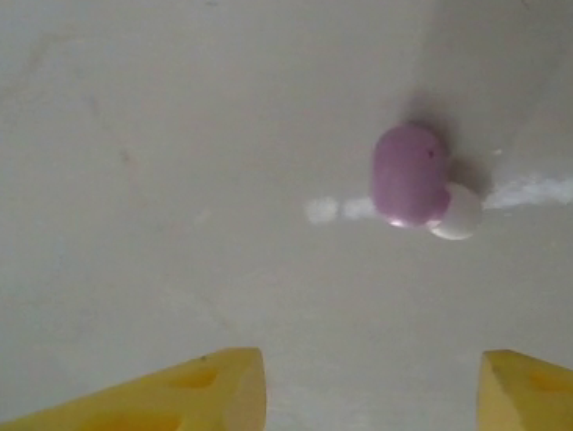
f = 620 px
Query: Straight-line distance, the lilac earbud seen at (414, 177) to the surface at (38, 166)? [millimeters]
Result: Estimated: 122mm.
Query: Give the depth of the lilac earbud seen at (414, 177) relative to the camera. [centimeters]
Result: It's roughly 12.0cm from the lens.
